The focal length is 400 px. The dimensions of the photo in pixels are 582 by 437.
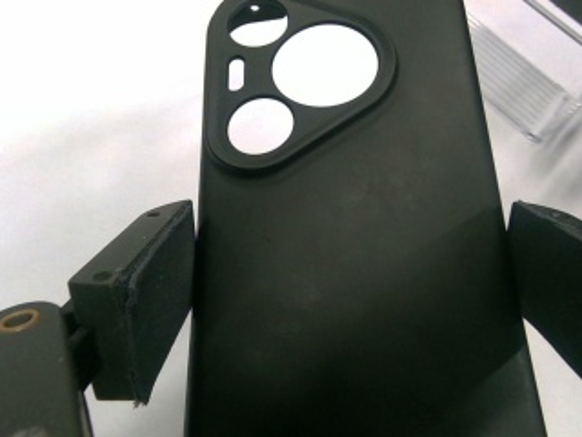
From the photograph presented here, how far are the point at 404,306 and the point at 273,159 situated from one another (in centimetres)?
4.3

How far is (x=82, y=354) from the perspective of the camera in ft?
0.20

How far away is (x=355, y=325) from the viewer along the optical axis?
79 mm

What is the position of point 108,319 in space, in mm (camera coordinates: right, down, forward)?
(-29, 16, 63)

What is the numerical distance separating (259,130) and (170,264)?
6.43 inches

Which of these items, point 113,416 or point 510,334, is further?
point 113,416

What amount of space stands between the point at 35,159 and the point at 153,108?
0.06 meters

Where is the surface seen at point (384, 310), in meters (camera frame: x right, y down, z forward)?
(0.019, 0.019, 0.079)

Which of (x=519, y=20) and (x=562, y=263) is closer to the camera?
(x=562, y=263)

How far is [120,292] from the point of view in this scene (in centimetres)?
6.3

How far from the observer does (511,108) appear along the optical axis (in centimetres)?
30.4

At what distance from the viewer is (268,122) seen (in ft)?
0.77

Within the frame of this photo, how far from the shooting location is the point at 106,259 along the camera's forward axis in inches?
2.72

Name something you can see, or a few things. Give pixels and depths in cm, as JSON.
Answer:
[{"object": "black phone case", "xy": [351, 254], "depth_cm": 8.3}]

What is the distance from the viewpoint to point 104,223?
18.3 centimetres

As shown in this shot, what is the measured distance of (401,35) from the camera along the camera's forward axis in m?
0.10

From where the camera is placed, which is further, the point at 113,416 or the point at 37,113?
the point at 37,113

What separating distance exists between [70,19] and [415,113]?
0.758ft
